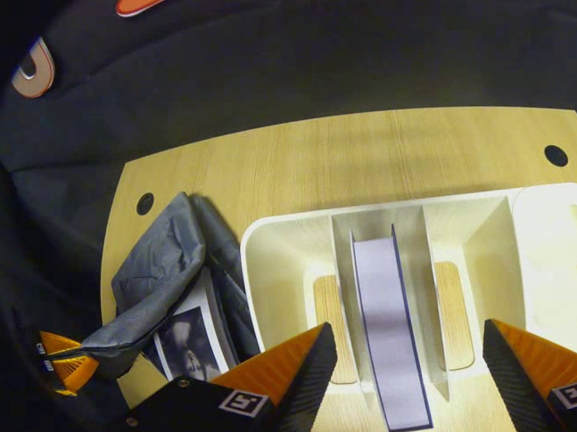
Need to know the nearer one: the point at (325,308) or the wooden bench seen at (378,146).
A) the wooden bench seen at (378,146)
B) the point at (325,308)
B
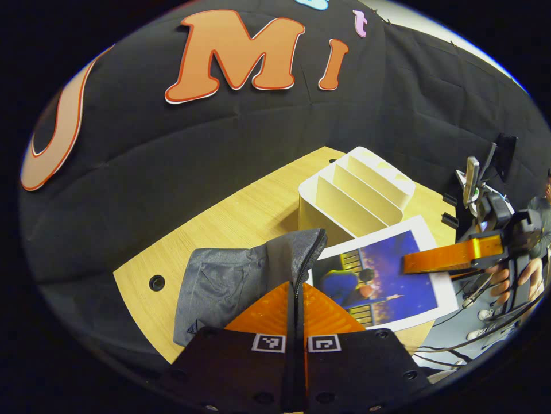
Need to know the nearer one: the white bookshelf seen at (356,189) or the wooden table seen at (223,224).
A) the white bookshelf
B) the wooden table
A
